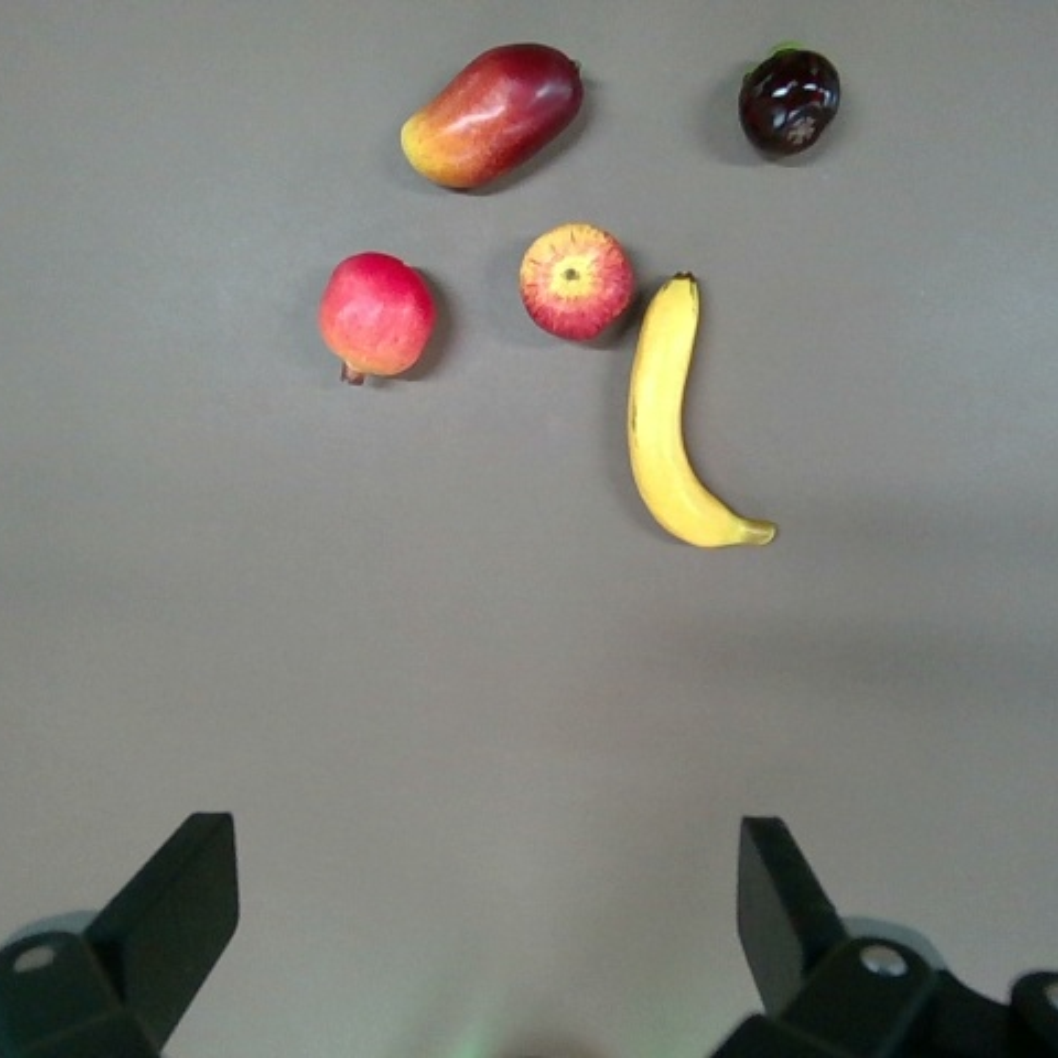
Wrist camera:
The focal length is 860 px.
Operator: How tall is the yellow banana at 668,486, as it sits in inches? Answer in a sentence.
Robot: It's 1.6 inches tall.
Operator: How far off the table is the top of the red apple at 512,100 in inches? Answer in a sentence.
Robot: Its top is 2.1 inches up.
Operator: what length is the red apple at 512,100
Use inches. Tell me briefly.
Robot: 4.5 inches.
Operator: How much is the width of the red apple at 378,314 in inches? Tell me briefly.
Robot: 2.9 inches
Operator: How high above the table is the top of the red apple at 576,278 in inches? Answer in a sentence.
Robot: Its top is 2.5 inches up.
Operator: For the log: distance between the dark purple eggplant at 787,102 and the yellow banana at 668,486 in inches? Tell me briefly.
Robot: Around 9.6 inches, point to point.
